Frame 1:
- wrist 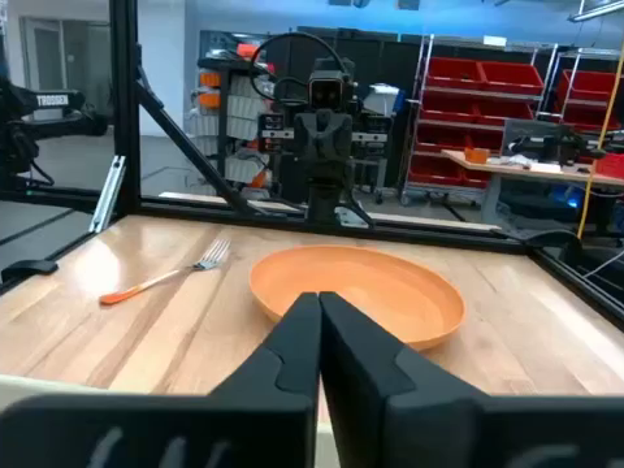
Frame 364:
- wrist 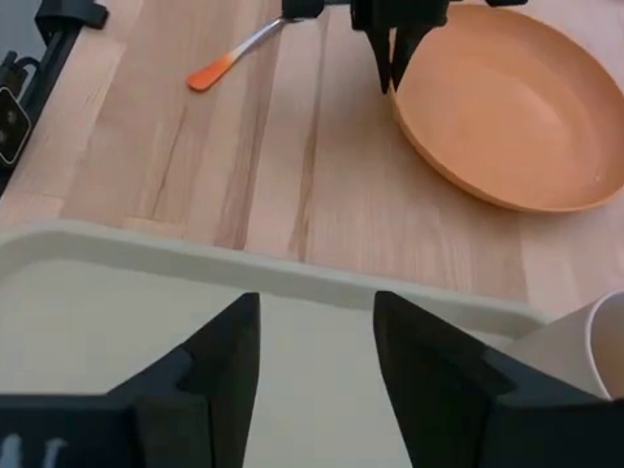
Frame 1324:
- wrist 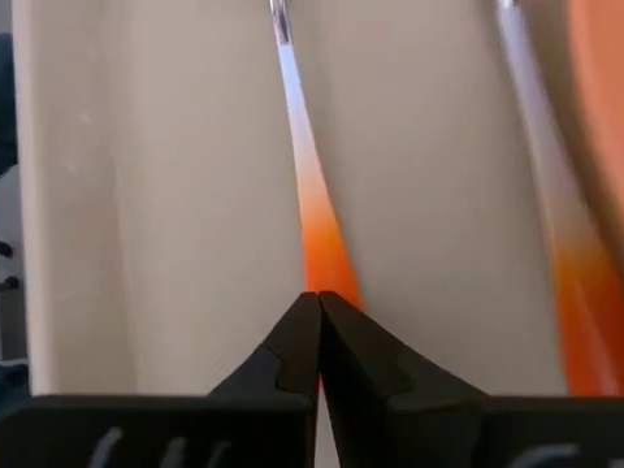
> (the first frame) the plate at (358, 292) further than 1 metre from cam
no
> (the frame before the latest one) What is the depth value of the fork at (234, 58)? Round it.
0.4 metres.
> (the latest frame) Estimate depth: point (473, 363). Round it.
0.1 metres, roughly.
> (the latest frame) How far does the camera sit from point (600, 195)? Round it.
The camera is 0.1 metres from point (600, 195).
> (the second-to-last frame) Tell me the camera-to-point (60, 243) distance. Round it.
Around 0.3 metres.
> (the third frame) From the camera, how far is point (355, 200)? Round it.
Roughly 0.1 metres.
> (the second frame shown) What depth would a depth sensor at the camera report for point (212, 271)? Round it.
Point (212, 271) sits about 0.3 metres away.
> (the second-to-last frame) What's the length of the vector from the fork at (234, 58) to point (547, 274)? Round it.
It comes to 0.3 metres.
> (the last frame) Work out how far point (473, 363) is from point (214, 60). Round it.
Roughly 0.1 metres in a straight line.
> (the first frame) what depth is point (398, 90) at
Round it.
The depth is 3.7 metres.
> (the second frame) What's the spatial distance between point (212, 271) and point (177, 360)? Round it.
About 0.2 metres, straight-line.
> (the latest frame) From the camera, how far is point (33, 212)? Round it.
The depth is 0.1 metres.
